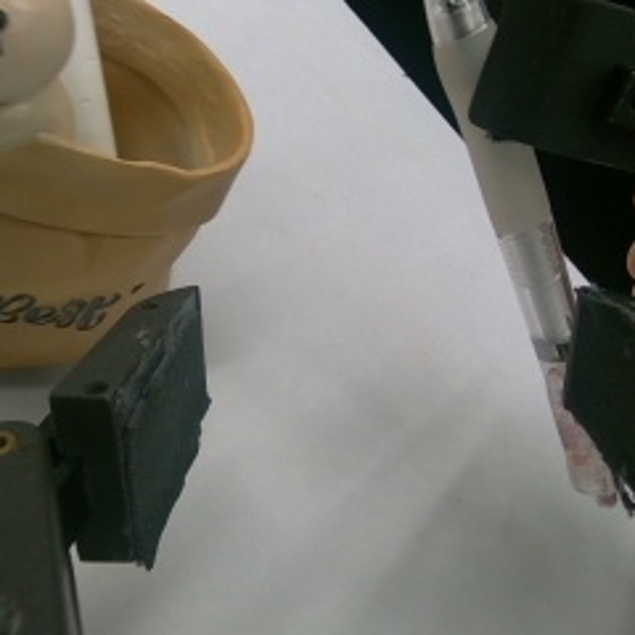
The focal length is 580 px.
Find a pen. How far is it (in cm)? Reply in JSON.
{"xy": [461, 27], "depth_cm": 9.6}
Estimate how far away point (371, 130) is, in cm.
38.2
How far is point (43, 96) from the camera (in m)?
0.09
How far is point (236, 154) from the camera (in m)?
0.13
